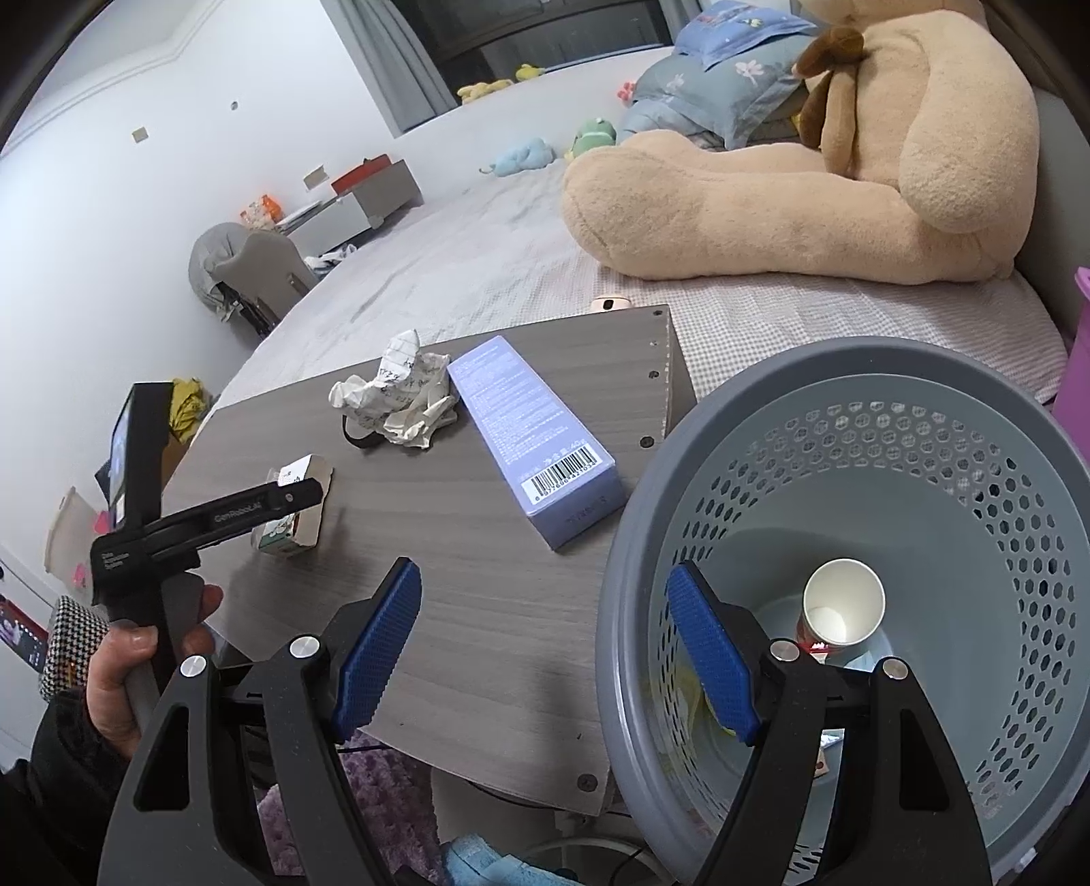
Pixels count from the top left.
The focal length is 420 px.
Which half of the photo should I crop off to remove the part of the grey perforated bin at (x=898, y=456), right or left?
Right.
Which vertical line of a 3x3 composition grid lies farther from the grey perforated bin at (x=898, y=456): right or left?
Left.
